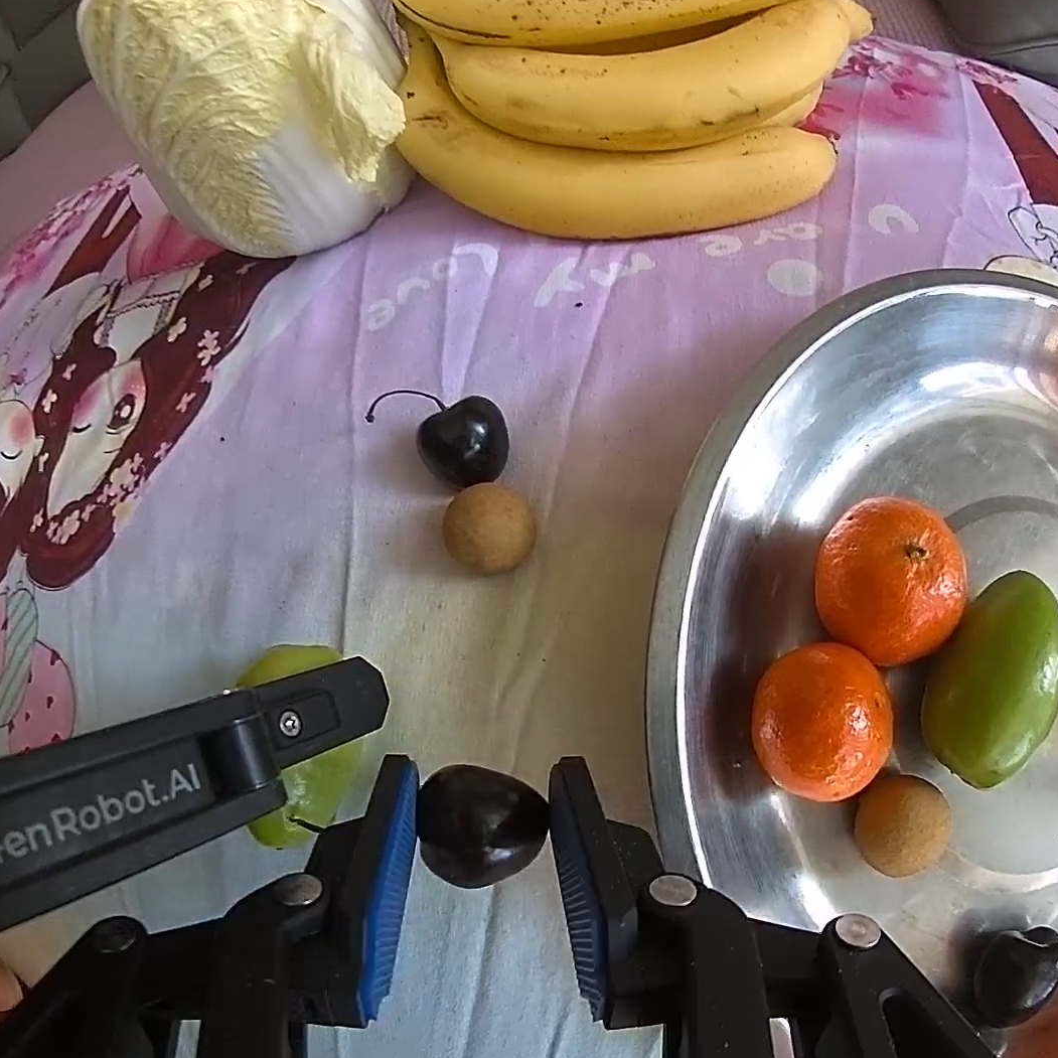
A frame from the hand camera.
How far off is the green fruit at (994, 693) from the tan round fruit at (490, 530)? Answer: 5.4 inches.
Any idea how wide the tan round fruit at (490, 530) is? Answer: 1.0 inches.
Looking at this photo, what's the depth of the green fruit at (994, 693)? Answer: 4.1 inches.
